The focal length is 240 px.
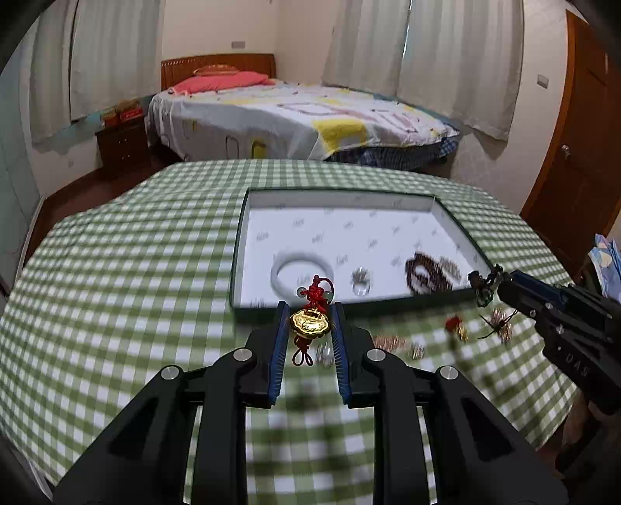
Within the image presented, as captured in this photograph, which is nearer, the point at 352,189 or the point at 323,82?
the point at 352,189

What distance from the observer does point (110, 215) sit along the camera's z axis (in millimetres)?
322

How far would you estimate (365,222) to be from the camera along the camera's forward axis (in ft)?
1.180

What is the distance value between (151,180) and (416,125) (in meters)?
1.260

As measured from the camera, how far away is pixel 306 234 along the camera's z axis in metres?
0.326

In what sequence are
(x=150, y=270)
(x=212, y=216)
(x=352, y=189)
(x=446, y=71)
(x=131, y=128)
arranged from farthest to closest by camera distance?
(x=131, y=128)
(x=446, y=71)
(x=352, y=189)
(x=212, y=216)
(x=150, y=270)

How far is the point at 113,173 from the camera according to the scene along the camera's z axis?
4.686 ft

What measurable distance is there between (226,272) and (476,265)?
1.124 ft

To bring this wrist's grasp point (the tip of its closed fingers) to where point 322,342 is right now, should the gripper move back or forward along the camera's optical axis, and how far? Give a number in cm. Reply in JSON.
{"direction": "forward", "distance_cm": 8.1}

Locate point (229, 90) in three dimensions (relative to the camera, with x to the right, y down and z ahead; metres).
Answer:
(-0.622, -1.226, 1.460)

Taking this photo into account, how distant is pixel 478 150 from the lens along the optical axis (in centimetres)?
132.4

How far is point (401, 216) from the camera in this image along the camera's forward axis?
1.260ft

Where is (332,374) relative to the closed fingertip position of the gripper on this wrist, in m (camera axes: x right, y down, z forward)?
(0.019, 0.073, 0.058)

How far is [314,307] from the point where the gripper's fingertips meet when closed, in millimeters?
4

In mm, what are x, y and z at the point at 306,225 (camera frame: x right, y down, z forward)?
(-6, -36, 339)

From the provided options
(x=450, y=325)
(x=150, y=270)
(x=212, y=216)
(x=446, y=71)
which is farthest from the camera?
(x=446, y=71)

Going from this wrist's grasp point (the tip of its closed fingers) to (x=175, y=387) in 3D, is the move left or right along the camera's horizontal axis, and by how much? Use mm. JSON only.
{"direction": "left", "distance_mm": 43}

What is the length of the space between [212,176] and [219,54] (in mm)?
2363

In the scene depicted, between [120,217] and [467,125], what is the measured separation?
195.4cm

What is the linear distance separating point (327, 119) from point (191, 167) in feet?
1.317

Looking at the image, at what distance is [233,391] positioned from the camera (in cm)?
6.0

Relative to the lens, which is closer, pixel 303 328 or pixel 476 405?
pixel 476 405

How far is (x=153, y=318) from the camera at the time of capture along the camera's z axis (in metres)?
0.204

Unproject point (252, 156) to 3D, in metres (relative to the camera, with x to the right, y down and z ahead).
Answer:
(-0.202, -0.324, 0.765)

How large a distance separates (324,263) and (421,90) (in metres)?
1.808

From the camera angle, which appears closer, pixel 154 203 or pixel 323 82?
pixel 154 203

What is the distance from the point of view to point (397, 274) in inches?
11.20
